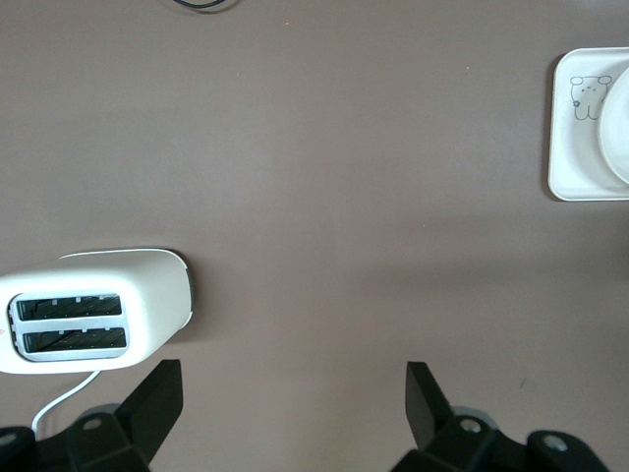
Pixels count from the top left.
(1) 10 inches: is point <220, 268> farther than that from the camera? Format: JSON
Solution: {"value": true}
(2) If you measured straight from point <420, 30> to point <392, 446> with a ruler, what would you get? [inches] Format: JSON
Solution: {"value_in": 26.4}
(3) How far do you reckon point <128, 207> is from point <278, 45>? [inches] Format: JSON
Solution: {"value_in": 13.5}
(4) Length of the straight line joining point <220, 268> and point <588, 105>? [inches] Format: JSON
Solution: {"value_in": 24.3}
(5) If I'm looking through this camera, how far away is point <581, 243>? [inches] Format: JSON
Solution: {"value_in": 23.6}
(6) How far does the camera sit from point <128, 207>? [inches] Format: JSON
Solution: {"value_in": 23.7}
